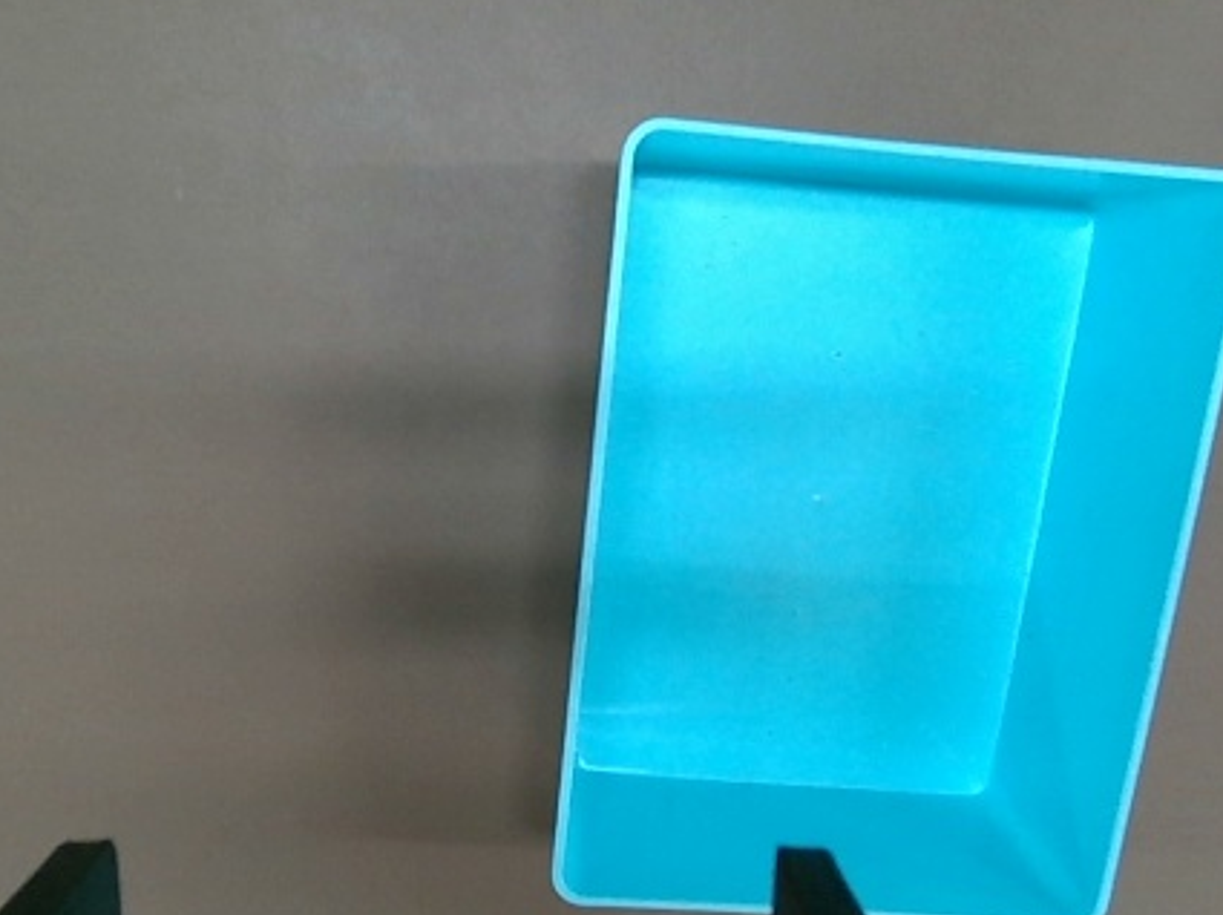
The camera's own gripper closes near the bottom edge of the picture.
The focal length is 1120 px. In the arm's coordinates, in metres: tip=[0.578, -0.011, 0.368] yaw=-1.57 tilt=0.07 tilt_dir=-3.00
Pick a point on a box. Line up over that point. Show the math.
Box: pixel (870, 525)
Spot straight below the gripper: (491, 449)
Error right in the image ≈ 0.183 m
Error up in the image ≈ -0.039 m
Image right, in the arm's axes = (cos(yaw), sin(yaw)) = (cos(-1.57), sin(-1.57)) = (0.001, -1.000)
Image up, in the arm's axes = (-sin(yaw), cos(yaw)) = (1.000, 0.001)
Move = error right * image right + error up * image up = 0.183 * (0.001, -1.000) + (-0.039) * (1.000, 0.001) = (-0.039, -0.183) m
Target = tip + move = (0.578, -0.011) + (-0.039, -0.183) = (0.539, -0.194) m
Length of the move = sqrt((-0.039)^2 + (-0.183)^2) = 0.187 m
Lined up before moving (within 0.02 m)? 0.187 >= 0.02, so no
